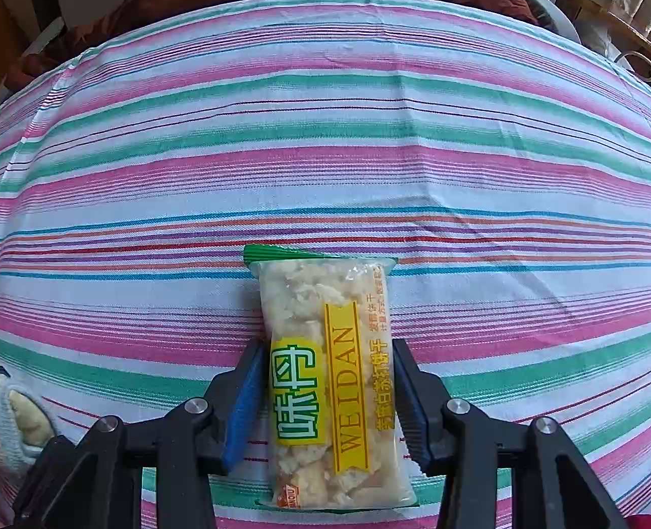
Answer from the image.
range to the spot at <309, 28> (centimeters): 19.6
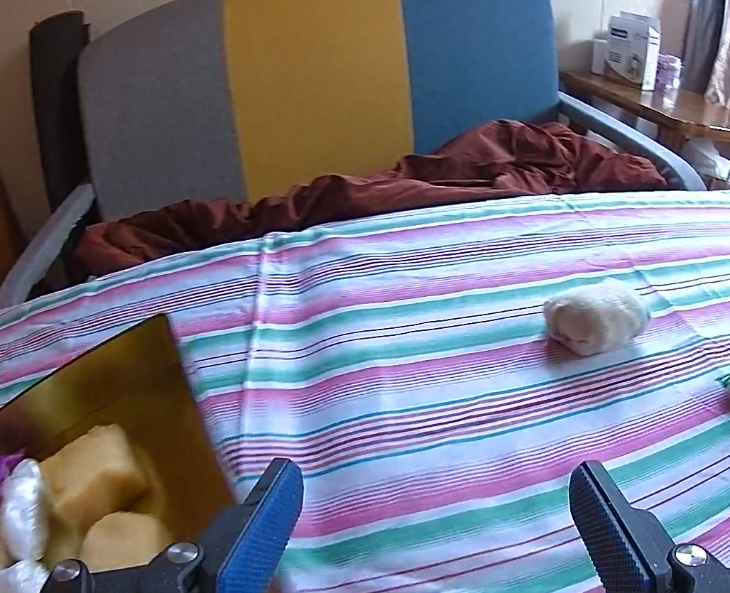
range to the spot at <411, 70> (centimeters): 85.4
